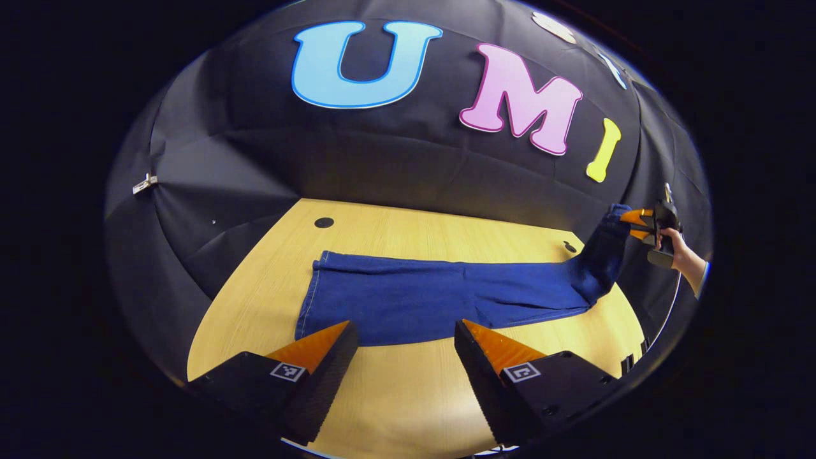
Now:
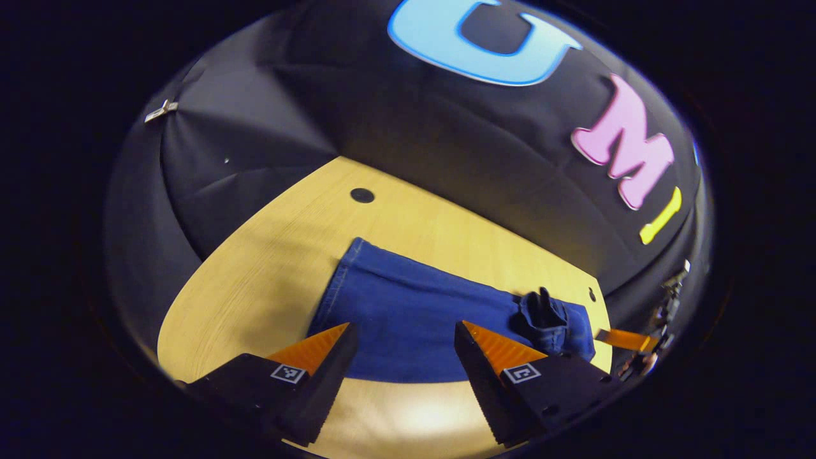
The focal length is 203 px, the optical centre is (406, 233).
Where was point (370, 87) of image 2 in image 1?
[300, 140]
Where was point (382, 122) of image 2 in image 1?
[318, 163]
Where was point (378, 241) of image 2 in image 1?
[340, 250]
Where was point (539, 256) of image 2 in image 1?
[493, 228]
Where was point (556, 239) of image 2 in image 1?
[503, 208]
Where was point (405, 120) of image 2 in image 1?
[333, 157]
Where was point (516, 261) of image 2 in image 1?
[467, 237]
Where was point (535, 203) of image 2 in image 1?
[463, 184]
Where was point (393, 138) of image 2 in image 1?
[331, 172]
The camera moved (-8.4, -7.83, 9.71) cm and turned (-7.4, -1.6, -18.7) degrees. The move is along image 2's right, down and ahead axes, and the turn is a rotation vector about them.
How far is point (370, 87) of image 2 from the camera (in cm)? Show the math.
Same point in image 1: (300, 140)
Lens distortion: too large to triangulate
Depth by eye ≈ 30.4 cm
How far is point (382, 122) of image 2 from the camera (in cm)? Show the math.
Same point in image 1: (318, 163)
Lens distortion: too large to triangulate
Depth by eye ≈ 36.5 cm
